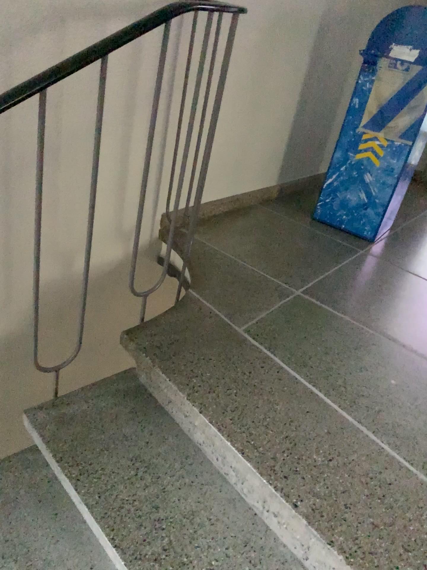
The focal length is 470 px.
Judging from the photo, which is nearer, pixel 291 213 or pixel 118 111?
pixel 118 111

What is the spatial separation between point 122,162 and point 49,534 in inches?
49.9

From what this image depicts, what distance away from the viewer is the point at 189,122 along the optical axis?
1376 mm

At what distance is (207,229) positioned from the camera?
227 centimetres

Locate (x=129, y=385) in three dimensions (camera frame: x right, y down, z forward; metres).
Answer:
(-0.27, 0.34, 1.50)

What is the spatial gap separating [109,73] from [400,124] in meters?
1.40

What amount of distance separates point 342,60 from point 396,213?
965 mm

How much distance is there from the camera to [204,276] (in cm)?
187

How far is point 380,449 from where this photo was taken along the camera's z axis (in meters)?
1.24

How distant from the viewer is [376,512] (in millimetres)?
1070

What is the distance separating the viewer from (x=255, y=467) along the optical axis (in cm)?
112

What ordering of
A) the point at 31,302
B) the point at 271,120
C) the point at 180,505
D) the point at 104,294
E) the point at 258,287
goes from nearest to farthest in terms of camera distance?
1. the point at 180,505
2. the point at 31,302
3. the point at 258,287
4. the point at 104,294
5. the point at 271,120

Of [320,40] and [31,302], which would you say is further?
[320,40]

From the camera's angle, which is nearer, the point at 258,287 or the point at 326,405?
the point at 326,405

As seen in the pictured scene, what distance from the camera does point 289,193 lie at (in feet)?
9.78

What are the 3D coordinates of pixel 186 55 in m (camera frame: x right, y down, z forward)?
(-0.09, -0.77, 1.63)

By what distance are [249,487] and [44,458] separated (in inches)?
20.4

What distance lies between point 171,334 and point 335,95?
2.15m

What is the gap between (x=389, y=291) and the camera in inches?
80.1

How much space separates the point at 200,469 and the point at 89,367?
105 cm

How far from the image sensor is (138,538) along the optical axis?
1.09 metres

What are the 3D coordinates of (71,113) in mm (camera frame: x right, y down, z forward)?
(-469, -546, 1560)

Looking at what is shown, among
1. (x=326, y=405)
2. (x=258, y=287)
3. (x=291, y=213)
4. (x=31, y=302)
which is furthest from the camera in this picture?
(x=291, y=213)
